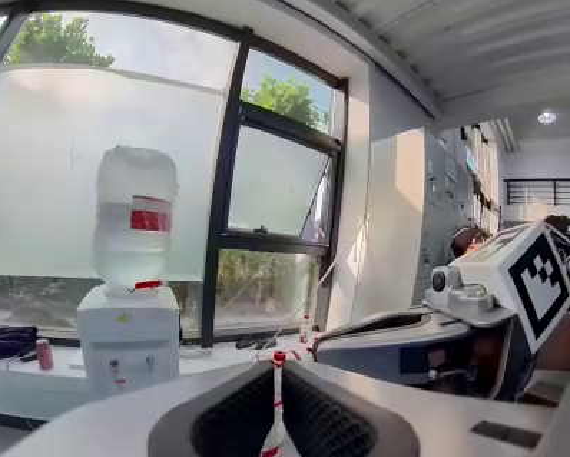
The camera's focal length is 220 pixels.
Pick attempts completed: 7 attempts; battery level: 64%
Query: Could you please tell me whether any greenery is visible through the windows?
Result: Yes, there is greenery visible outside.
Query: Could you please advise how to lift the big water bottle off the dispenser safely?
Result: Use both hands and keep it steady.
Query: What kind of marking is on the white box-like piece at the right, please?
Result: A black-and-white square marker pattern.
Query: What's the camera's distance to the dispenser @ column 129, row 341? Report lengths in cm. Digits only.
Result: 50.1
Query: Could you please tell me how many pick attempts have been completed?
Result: 7 attempts
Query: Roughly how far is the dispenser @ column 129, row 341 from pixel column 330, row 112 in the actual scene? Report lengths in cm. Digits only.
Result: 201.9
